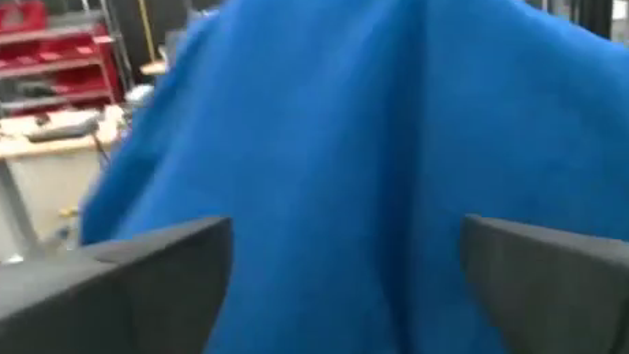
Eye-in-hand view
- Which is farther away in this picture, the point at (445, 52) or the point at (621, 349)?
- The point at (445, 52) is deeper.
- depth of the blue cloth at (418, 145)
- I'd say 0.122 m.
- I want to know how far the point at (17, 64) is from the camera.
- 3.943 m.
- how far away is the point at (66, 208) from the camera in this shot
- It's roughly 3.147 m from the lens.
